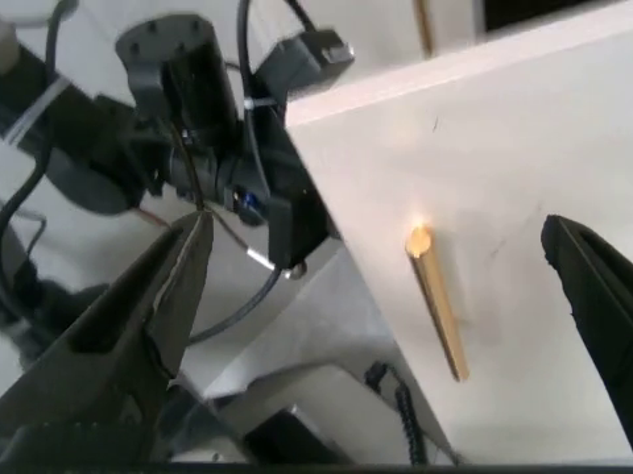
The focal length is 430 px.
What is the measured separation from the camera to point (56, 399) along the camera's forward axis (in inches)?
2.62

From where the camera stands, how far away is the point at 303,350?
974 mm

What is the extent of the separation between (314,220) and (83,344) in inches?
8.46

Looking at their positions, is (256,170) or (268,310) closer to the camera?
(256,170)

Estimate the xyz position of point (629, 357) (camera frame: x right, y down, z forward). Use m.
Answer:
(0.065, 0.025, 0.084)

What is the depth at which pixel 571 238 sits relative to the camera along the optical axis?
0.110m

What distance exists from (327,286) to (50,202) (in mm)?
580

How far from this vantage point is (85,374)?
7.1 centimetres

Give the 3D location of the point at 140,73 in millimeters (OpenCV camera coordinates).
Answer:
(-98, -92, 250)

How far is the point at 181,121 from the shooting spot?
27.5 centimetres

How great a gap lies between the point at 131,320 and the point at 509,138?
0.494 ft

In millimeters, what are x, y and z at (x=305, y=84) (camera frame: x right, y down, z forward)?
(-6, -86, 245)

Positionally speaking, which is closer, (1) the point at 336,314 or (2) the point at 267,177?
(2) the point at 267,177

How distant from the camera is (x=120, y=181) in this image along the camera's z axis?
33.6 centimetres

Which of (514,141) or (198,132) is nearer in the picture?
(514,141)

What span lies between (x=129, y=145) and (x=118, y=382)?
0.936ft

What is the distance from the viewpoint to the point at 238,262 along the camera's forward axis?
93.5cm

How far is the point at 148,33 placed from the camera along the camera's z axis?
25.8cm

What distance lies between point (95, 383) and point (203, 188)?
0.252 meters

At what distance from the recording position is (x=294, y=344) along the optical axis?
99.3cm

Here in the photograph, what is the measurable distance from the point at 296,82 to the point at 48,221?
24.54 inches

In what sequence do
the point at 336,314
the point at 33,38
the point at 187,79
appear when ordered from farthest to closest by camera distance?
the point at 336,314, the point at 33,38, the point at 187,79

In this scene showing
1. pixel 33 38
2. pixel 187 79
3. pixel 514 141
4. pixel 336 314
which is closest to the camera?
pixel 514 141
